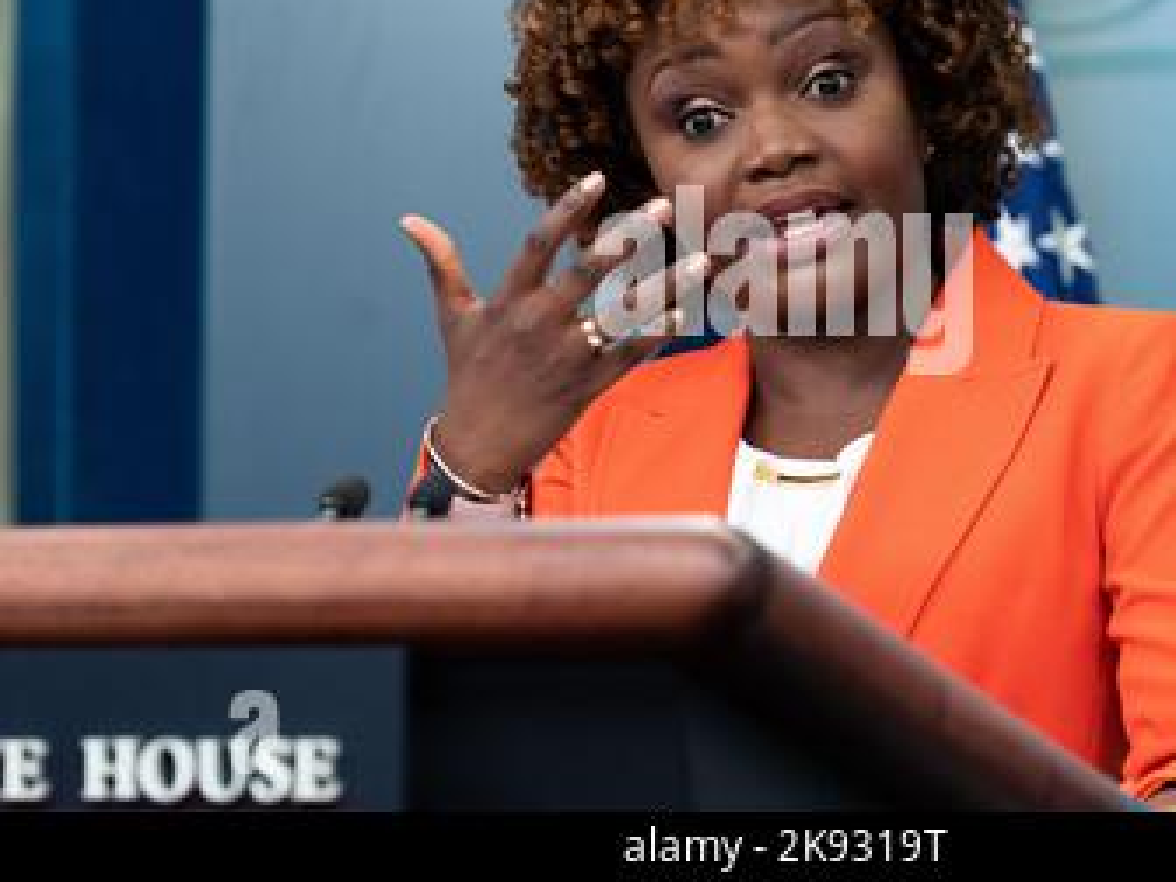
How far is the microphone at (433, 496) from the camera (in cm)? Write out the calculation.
Opposite edges: (433, 467), (433, 518)
Actual size parallel to the image plane ≈ 2.3 cm
Apparent size = 518 - 467 = 51 px
Focal length ≈ 7610 px
Distance from the camera = focal length · actual size / apparent size = 7610 · 2.3 / 51 = 343.2 cm
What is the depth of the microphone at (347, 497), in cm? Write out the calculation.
Opposite edges: (317, 497), (371, 497)
Actual size parallel to the image plane ≈ 2.4 cm
Apparent size = 371 - 317 = 54 px
Distance from the camera = focal length · actual size / apparent size = 7610 · 2.4 / 54 = 338.2 cm
